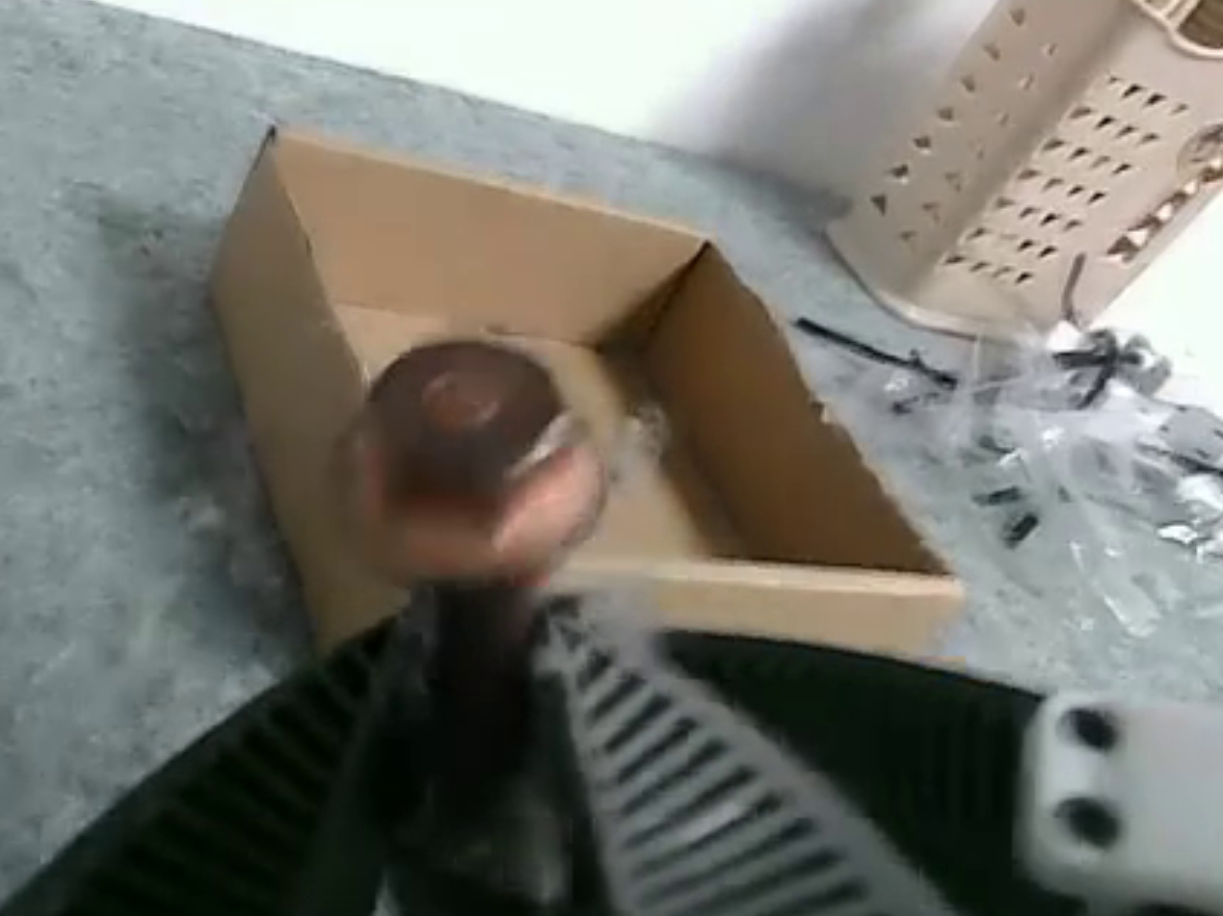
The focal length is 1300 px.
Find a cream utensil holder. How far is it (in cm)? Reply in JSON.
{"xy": [1082, 131], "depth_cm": 53.2}
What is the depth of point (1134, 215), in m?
0.587
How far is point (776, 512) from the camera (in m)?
0.375
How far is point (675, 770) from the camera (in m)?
0.099
